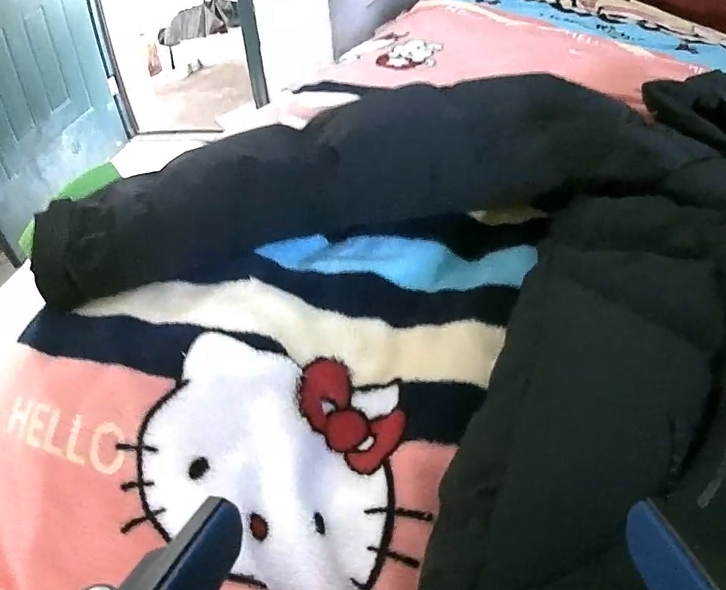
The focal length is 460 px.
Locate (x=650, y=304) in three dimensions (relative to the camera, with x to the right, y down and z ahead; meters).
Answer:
(0.138, 0.001, 0.194)

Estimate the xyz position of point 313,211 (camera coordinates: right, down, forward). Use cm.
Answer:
(-3.2, -5.3, 29.0)

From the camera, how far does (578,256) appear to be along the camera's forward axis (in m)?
0.232

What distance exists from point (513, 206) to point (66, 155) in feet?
5.614

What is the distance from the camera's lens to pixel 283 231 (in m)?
0.295

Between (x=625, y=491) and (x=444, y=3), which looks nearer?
(x=625, y=491)

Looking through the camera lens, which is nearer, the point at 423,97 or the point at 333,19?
the point at 423,97

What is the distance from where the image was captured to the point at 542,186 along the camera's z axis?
0.955ft

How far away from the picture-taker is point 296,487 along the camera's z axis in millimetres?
192

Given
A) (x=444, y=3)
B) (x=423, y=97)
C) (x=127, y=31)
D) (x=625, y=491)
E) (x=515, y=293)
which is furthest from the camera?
(x=127, y=31)

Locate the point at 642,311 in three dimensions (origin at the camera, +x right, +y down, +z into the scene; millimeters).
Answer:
(132, 4, 191)

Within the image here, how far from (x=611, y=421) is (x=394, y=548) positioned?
4.01 inches

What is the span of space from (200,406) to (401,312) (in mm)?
128

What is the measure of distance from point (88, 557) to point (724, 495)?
11.05 inches

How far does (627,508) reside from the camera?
127 mm

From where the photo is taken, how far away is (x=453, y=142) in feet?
0.948

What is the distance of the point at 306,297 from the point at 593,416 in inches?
7.07

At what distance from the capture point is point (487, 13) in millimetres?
866

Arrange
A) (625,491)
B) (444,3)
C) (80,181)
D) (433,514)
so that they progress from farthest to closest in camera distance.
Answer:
(444,3) → (80,181) → (433,514) → (625,491)

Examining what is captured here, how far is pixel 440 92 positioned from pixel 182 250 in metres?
0.212

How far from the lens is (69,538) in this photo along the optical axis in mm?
175

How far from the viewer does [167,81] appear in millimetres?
2252

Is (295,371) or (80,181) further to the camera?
(80,181)
